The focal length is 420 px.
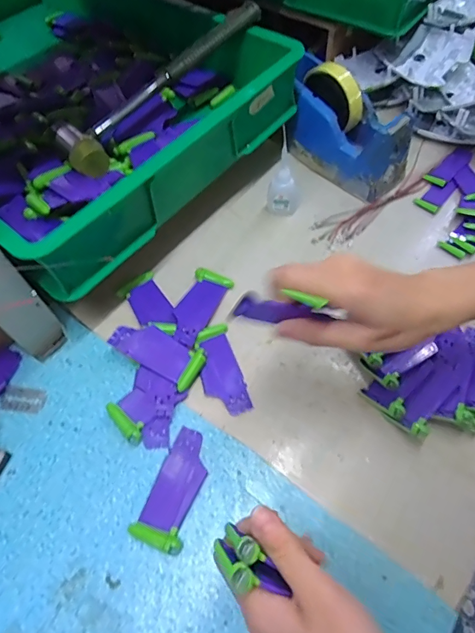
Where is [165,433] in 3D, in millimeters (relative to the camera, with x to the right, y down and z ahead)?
(-64, 102, 385)

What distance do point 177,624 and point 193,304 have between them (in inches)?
10.24

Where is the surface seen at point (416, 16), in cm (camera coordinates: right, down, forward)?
(23.8, -39.9, 52.4)

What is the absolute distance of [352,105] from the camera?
461mm

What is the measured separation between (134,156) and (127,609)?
16.13 inches

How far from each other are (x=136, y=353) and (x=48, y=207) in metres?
0.158

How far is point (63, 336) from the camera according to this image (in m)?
0.436

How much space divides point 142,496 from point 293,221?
0.325m

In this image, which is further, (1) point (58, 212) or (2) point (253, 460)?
(1) point (58, 212)

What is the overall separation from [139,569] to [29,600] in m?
0.081

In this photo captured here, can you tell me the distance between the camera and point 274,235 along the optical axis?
18.93 inches

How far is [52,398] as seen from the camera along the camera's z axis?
1.337 feet

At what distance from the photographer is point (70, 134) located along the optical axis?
0.425 m

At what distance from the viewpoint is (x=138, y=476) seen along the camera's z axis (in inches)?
14.64

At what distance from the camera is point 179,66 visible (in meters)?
0.431

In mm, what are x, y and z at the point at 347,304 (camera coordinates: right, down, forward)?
(70, -8, 266)

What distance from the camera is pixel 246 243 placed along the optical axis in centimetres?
47.7

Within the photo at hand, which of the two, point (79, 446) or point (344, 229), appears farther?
point (344, 229)

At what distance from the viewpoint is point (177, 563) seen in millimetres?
340

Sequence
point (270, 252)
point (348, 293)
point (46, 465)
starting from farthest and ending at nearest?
point (270, 252) > point (46, 465) > point (348, 293)

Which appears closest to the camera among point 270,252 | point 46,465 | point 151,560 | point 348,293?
point 348,293

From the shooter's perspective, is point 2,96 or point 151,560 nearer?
point 151,560

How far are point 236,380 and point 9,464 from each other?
0.207 m
